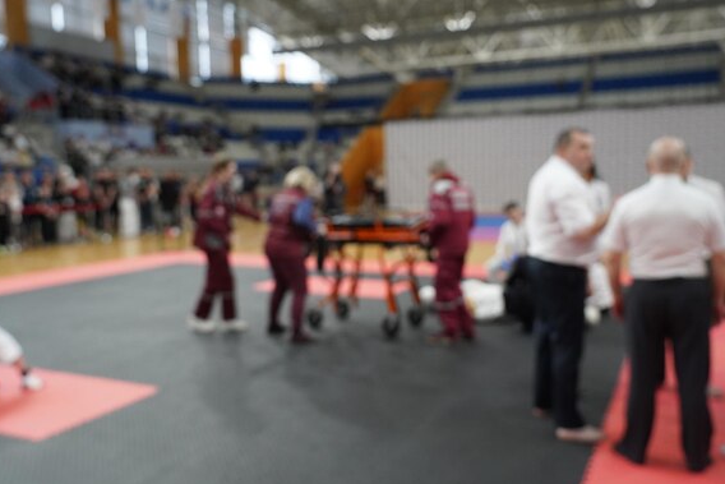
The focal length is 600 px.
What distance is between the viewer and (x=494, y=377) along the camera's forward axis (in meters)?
4.02

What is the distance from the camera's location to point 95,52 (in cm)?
2206

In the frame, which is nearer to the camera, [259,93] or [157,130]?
[157,130]

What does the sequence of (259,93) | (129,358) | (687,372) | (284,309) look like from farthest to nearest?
(259,93) > (284,309) > (129,358) > (687,372)

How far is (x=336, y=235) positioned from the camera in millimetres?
5363

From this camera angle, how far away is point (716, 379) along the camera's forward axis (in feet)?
12.7

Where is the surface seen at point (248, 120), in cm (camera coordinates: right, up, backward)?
(-533, 566, -2786)

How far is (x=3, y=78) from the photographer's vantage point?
673 inches

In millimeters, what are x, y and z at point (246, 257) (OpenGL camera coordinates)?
(-1969, -260, -10209)

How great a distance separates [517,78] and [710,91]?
23.9 feet

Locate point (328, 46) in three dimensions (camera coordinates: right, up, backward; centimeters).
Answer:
(-54, 314, -958)

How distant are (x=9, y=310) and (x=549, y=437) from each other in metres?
5.68

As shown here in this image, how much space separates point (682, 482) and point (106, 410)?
3104 mm

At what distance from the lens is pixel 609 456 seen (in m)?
2.85

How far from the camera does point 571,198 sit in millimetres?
2882

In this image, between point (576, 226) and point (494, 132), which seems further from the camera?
point (494, 132)

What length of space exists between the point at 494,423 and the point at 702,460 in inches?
39.7

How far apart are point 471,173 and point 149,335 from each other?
12407 millimetres

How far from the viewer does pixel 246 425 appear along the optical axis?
131 inches

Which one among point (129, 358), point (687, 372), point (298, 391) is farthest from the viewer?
point (129, 358)

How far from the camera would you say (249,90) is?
92.5 feet

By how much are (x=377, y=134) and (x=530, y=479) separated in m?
16.7
